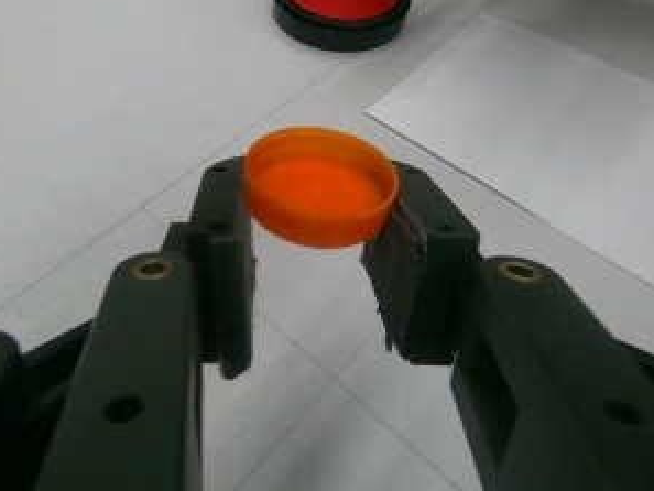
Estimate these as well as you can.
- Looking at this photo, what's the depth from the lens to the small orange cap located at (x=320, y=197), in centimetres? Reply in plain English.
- Roughly 10.1cm from the viewpoint.
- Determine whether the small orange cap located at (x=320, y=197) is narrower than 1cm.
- Nope
